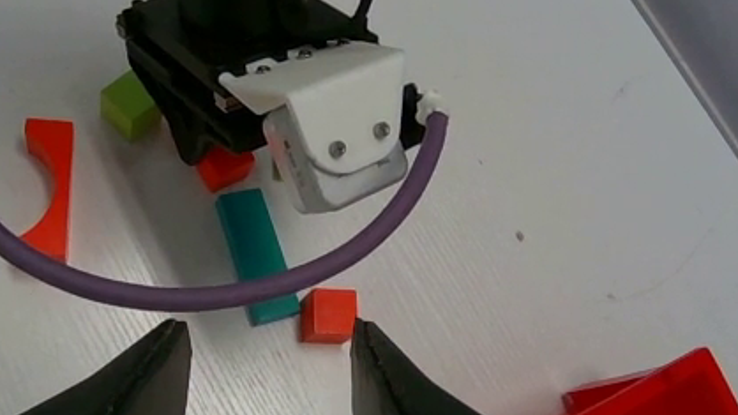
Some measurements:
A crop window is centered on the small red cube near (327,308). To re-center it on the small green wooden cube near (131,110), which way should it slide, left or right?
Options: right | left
left
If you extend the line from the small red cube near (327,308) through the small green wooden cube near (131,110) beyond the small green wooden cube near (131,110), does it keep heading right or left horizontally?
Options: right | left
left
